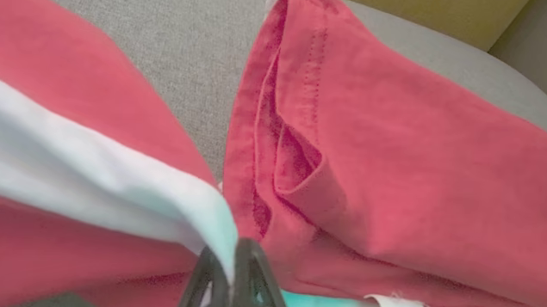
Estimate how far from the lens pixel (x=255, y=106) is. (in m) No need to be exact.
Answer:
About 0.17 metres
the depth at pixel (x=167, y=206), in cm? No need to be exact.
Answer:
About 9 centimetres
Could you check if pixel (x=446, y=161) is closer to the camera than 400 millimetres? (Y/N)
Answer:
Y
